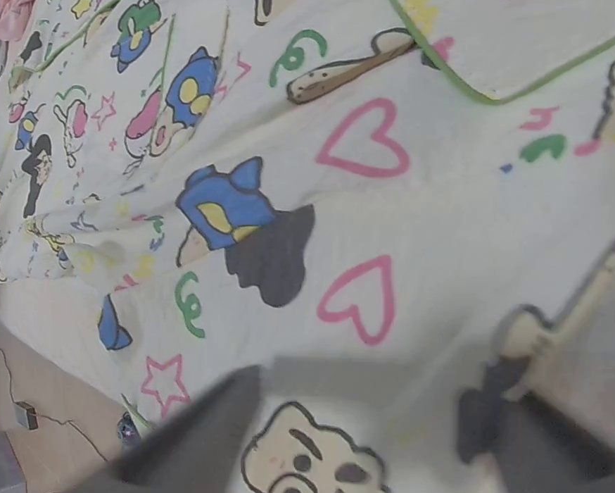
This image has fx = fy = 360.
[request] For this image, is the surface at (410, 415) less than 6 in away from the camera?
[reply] yes
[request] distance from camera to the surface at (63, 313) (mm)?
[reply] 218 mm
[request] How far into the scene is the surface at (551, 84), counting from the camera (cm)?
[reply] 6.8 cm
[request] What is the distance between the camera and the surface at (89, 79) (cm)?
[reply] 21.0 cm
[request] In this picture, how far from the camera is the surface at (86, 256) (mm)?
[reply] 158 mm
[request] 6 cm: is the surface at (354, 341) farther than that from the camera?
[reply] yes
